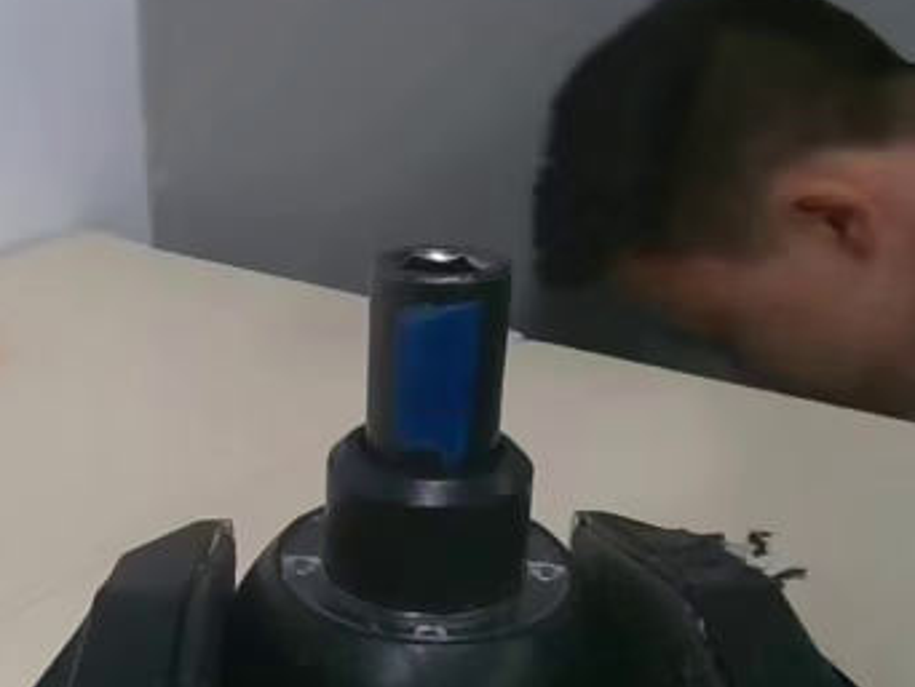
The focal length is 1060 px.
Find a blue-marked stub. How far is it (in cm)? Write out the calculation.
Position in the image: (434, 332)
Endpoints: (437, 306), (437, 455)
Size in pixels = 455 - 306 = 149 px
True size ≈ 1.1 cm
Distance from the camera = focal length × true size / size in pixels = 1060 × 1.1 / 149 = 7.8 cm
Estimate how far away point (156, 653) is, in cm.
7.1
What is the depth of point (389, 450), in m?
0.079
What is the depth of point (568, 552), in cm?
8.9
